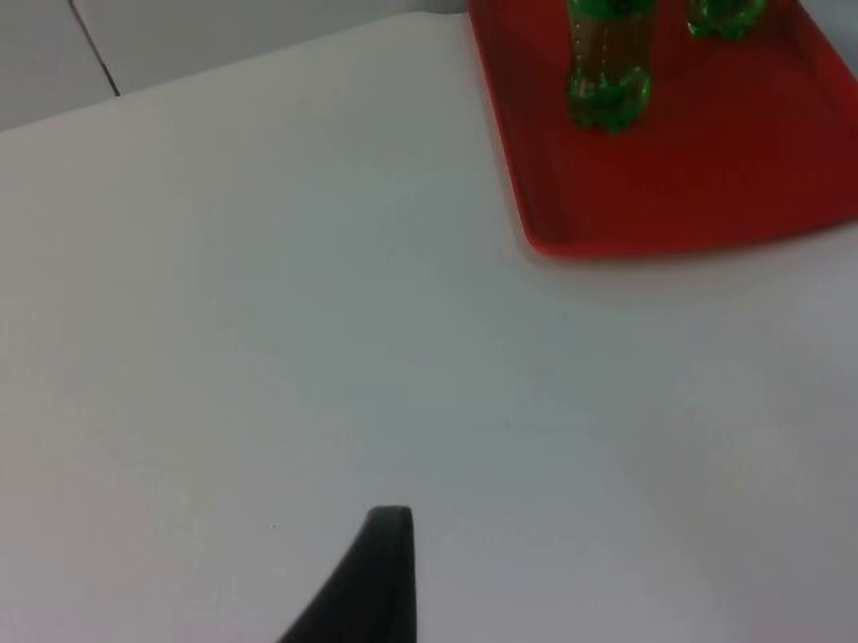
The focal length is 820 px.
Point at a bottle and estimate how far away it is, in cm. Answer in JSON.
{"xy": [609, 86], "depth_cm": 58.2}
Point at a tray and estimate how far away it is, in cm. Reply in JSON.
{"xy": [740, 157], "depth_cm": 57.6}
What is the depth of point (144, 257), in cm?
59.4
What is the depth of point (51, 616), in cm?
43.1
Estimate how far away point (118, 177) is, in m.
0.66
